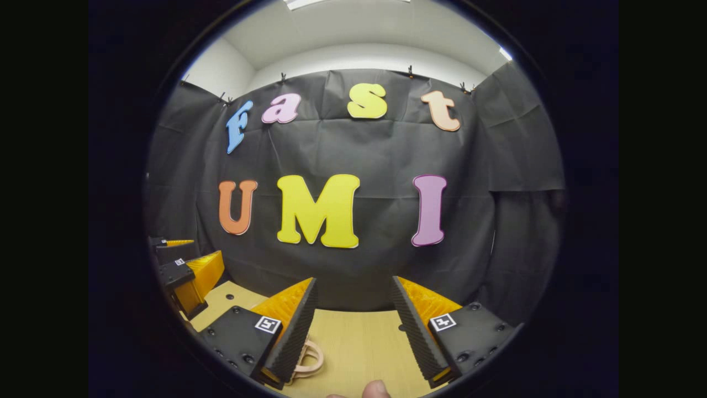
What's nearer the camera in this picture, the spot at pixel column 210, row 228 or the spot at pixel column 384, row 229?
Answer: spot at pixel column 384, row 229
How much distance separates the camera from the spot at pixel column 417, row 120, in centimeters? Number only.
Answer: 69.7
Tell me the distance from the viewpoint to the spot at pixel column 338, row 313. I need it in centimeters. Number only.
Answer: 77.7
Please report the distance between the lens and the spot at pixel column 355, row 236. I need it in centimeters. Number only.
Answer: 73.0
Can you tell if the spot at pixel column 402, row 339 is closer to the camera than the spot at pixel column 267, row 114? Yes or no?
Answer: Yes.
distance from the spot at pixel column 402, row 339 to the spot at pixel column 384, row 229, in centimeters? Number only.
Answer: 54.0
